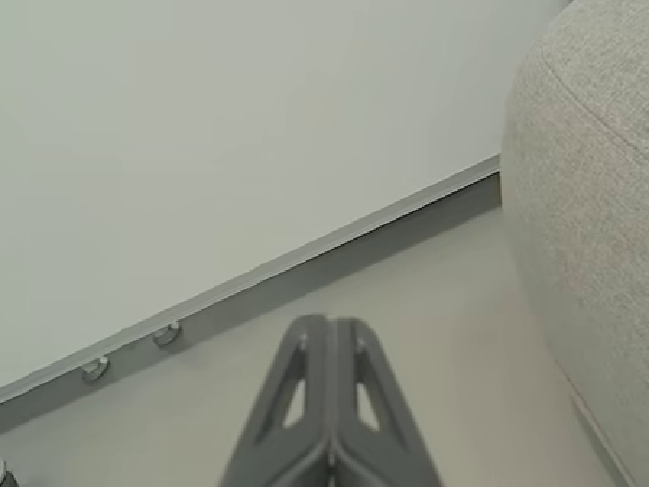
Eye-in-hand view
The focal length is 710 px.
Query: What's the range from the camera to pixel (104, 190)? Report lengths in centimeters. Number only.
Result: 68.0
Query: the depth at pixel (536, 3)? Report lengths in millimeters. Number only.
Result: 648
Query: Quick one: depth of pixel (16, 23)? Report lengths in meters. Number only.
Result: 0.581
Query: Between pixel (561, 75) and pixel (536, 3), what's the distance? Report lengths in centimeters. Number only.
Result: 33.2
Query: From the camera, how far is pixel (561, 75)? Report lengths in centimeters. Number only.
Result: 35.3
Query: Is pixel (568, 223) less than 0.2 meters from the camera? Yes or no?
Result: No
